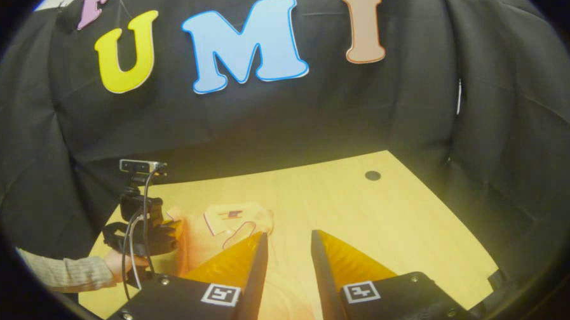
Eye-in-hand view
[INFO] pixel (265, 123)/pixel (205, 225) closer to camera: pixel (205, 225)
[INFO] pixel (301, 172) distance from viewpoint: 77.8 centimeters
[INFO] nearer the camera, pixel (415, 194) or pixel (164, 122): pixel (415, 194)
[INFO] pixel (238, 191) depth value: 71.7 centimeters
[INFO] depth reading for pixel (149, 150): 72.4 centimeters
